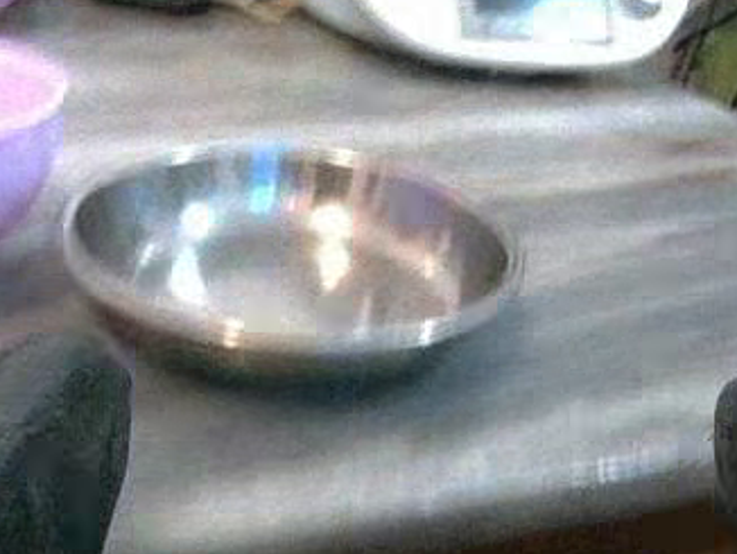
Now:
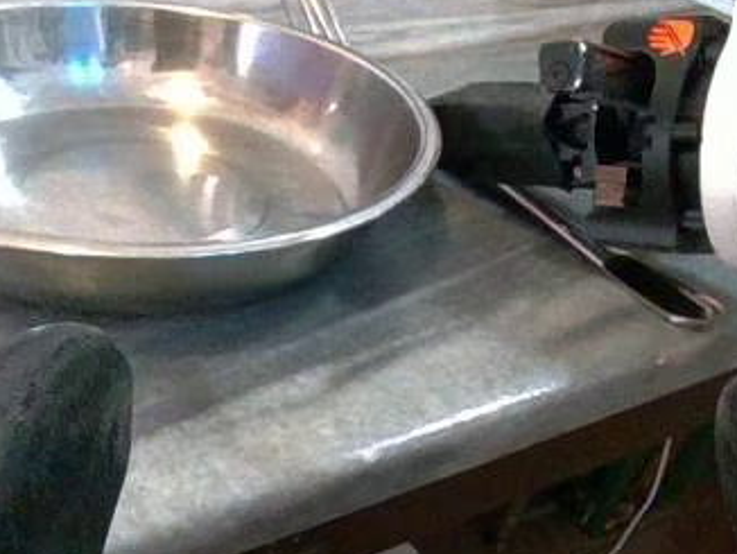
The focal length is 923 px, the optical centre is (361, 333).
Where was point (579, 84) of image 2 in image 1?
moved
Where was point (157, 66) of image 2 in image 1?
[314, 202]
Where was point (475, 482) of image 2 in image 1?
[518, 543]
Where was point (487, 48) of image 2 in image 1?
[607, 191]
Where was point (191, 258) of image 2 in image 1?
[313, 348]
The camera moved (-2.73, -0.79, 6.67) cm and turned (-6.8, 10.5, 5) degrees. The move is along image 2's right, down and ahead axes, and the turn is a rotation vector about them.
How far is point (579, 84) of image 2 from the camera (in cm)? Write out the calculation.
Match in image 1: it moved, so can't triangulate
Estimated depth ≈ 23.6 cm
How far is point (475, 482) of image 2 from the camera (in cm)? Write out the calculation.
Match in image 1: (518, 543)
Lens distortion: small
Corrected for the turn = (518, 543) rotated by (6.8, -10.5, -5) degrees = (358, 421)
Disparity in x = 358 - 475 = -117 px
Pixels from centre = 358 - 361 = -3 px
Depth = (focal length · move right - pixels from centre · move ahead) / disparity = (923 · (-2.73) - (-3) · 6.67) / (-117) = (-2519.79 - (-20.01)) / (-117) = -2499.78 / (-117) = 21.4 cm
